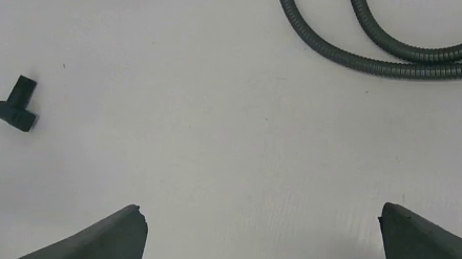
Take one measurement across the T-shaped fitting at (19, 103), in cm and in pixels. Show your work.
True size: about 6.5 cm
Opposite edges: (8, 123), (34, 80)
Size in the image = sqrt((34 - 8)^2 + (123 - 80)^2) = 50 px
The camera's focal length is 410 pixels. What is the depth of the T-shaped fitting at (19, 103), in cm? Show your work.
Depth = focal length * true size / size in the image = 410 * 6.5 / 50 = 53.3 cm
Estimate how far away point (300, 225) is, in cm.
37.1
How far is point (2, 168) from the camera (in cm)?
52.2
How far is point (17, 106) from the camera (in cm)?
51.2
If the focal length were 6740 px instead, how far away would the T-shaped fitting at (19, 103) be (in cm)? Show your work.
Depth = focal length * true size / size in the image = 6740 * 6.5 / 50 = 876.2 cm
